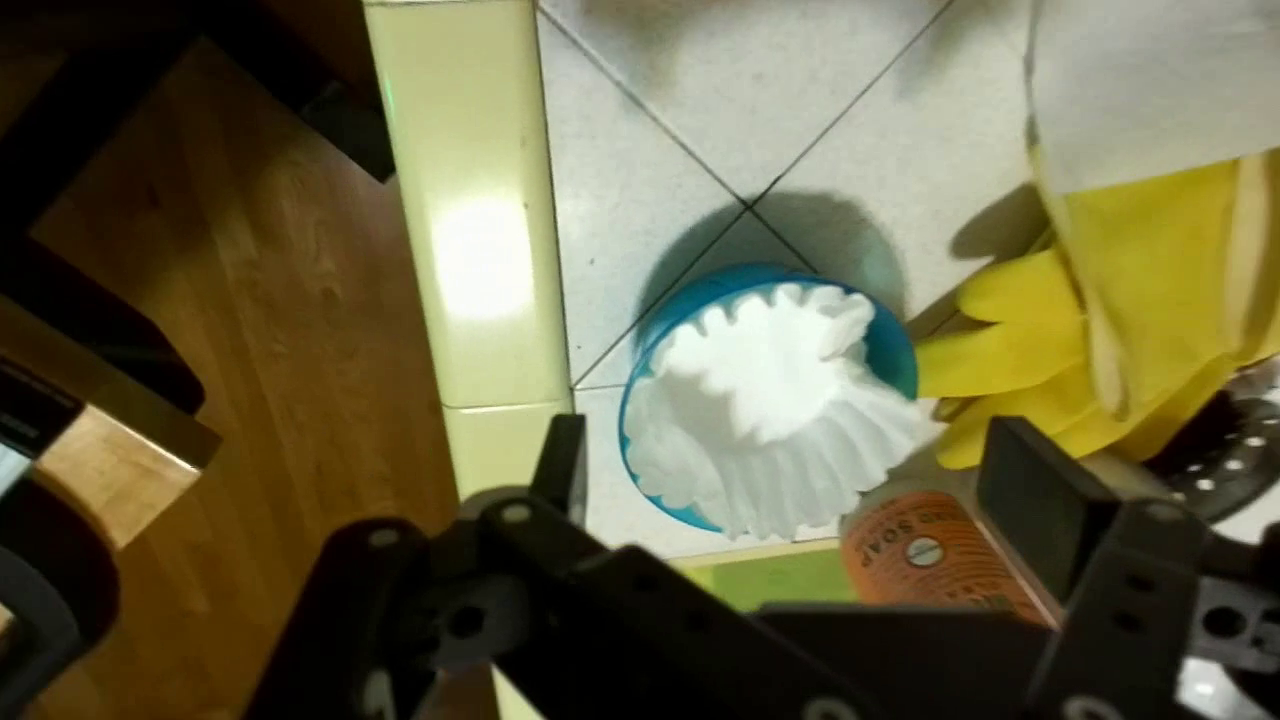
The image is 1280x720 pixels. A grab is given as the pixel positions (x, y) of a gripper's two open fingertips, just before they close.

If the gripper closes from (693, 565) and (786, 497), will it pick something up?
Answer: No

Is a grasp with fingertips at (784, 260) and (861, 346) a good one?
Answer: No

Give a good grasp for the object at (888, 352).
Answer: [[790, 367], [908, 307]]

